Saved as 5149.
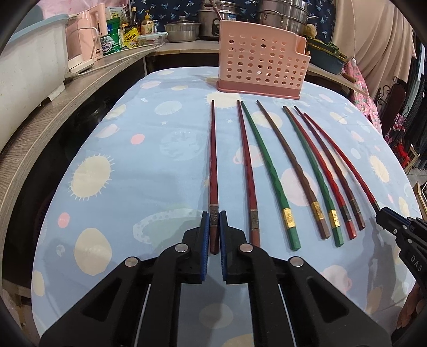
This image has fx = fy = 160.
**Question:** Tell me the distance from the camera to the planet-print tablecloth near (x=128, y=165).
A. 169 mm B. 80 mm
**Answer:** A. 169 mm

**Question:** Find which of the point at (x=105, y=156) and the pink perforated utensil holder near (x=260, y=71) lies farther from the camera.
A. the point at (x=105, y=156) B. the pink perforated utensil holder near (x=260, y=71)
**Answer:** B. the pink perforated utensil holder near (x=260, y=71)

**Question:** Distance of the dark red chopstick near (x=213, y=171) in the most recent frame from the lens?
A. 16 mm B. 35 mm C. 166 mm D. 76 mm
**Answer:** C. 166 mm

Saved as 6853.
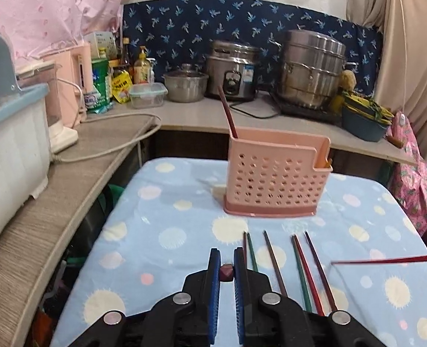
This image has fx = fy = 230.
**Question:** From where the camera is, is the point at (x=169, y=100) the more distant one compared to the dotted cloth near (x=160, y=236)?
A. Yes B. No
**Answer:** A. Yes

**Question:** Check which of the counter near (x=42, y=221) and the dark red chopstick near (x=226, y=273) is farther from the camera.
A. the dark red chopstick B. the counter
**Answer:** B. the counter

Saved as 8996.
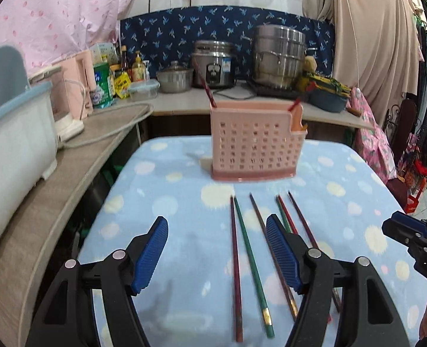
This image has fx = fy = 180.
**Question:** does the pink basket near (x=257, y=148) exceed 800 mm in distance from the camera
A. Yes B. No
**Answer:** B. No

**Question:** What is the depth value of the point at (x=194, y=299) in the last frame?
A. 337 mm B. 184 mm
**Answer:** B. 184 mm

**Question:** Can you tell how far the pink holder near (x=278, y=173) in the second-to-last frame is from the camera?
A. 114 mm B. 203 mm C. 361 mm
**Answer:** C. 361 mm

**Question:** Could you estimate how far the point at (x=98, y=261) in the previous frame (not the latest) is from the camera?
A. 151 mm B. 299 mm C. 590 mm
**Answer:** B. 299 mm

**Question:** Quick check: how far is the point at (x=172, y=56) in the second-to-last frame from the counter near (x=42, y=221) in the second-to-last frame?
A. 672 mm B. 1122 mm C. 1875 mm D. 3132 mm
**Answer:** B. 1122 mm

